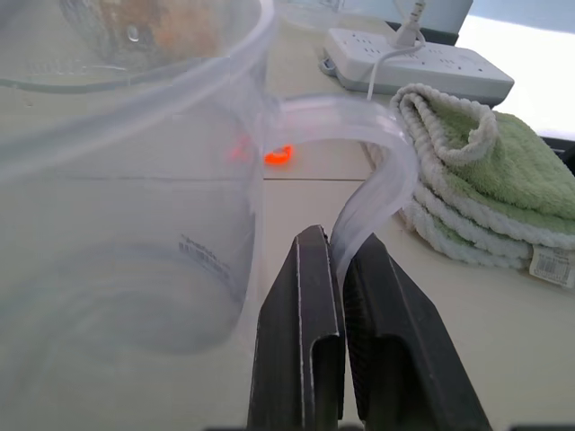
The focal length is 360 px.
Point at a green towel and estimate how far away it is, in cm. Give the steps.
Location: (494, 195)
Edges: (483, 105), (483, 263)
Size in the image = 263 - 105 = 158 px
Actual size: about 9.0 cm
Distance = focal length * actual size / size in the image = 360 * 9.0 / 158 = 20.5 cm
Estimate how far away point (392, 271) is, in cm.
6.7
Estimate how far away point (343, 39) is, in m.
0.345
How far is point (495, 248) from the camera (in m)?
0.200
